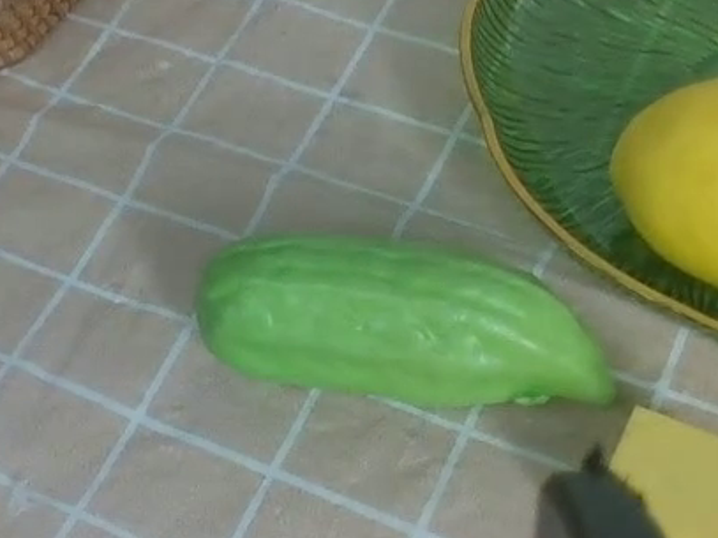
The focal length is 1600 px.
Operator: What's the depth to point <486, 279>? Measure in cm.
Robot: 50.2 cm.
Operator: Quick one: point <14, 145> or point <697, 193>, which is farther out from the camera?
Robot: Point <14, 145>.
Operator: what is distance between point <697, 193> and point <620, 53>
Measure in cm.
Robot: 12.1 cm.
Operator: Estimate depth: point <246, 300>. Measure in cm.
Robot: 50.0 cm.
Operator: How far off is point <253, 52> from whoever took this picture? Measure in cm.
Robot: 62.6 cm.
